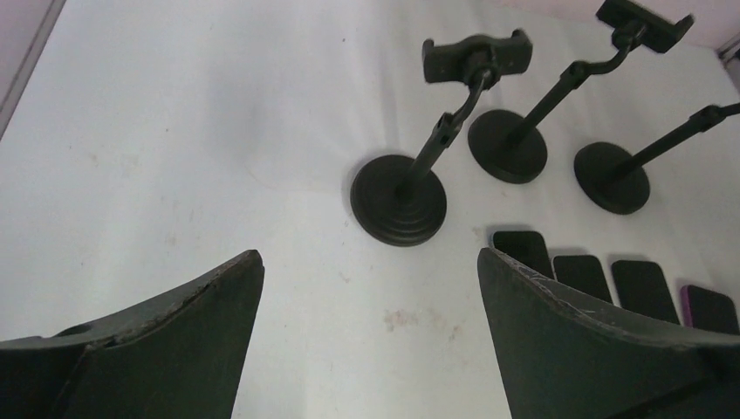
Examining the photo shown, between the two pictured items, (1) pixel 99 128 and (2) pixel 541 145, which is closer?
(1) pixel 99 128

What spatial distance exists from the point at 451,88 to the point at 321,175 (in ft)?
0.79

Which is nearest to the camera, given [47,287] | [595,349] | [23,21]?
[595,349]

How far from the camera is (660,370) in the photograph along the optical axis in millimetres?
54

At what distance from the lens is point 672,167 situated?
1.888 feet

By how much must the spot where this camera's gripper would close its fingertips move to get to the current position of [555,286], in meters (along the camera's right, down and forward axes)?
(0.052, 0.003, -0.049)

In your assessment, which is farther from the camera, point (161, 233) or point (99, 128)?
point (99, 128)

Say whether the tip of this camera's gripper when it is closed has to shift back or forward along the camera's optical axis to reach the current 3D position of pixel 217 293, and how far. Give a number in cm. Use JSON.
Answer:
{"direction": "back", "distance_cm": 4.3}

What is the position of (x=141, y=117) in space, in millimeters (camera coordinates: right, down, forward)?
(-254, -102, 408)

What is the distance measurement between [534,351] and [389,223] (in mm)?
316

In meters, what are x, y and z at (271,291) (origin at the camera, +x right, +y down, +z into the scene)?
(-0.098, 0.078, 0.364)

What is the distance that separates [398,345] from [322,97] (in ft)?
1.01

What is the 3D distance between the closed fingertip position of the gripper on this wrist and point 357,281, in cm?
24.5

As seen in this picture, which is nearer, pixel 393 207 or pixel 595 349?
pixel 595 349

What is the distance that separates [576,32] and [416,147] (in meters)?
0.44

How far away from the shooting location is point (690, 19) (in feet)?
1.06

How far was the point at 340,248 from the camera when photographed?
398 mm

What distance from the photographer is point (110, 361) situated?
0.07m

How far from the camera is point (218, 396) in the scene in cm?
10.8

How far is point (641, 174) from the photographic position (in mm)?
532

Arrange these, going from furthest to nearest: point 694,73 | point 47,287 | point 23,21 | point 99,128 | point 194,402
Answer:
1. point 694,73
2. point 23,21
3. point 99,128
4. point 47,287
5. point 194,402

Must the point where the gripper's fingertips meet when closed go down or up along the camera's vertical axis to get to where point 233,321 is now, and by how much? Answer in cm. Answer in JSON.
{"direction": "down", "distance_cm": 1.7}

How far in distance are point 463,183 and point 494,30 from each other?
31.4 cm

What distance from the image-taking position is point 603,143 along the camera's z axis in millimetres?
541

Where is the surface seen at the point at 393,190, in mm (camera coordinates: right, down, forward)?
(23, -22, 425)

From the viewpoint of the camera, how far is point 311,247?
392mm

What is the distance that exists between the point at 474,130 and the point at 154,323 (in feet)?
1.56
